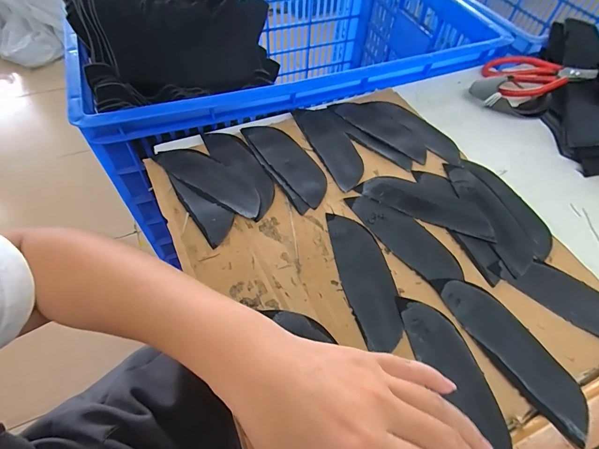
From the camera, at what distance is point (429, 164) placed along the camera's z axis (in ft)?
1.367

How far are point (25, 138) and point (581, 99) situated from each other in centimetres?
196.2

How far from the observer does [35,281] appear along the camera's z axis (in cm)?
23.5

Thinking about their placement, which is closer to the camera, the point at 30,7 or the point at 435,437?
the point at 435,437

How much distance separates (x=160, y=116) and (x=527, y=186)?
17.88 inches

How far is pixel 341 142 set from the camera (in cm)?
42.9

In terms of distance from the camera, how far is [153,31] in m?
0.528

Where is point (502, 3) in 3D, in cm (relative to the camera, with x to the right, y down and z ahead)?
(62.4, -68.2, 106.0)

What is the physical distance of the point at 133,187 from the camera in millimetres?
508

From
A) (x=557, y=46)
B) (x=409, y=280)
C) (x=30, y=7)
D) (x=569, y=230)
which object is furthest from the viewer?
(x=30, y=7)

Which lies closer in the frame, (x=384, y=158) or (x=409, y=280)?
(x=409, y=280)

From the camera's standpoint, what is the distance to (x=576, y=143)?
1.430 feet

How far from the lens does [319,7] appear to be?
0.869 m

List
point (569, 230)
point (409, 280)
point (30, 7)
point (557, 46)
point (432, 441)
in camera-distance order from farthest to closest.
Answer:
point (30, 7)
point (557, 46)
point (569, 230)
point (409, 280)
point (432, 441)

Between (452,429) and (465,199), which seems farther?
(465,199)

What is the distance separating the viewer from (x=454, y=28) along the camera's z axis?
2.139 ft

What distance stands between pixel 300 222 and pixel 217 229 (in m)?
0.086

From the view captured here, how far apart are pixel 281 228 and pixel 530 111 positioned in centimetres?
40.5

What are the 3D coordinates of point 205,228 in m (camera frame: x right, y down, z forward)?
(-0.095, 0.004, 0.350)

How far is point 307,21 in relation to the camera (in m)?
0.881

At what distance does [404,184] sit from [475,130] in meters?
0.159

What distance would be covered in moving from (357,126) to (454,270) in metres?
0.223

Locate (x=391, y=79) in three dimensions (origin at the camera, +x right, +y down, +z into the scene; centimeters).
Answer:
(14.1, -22.2, 52.8)
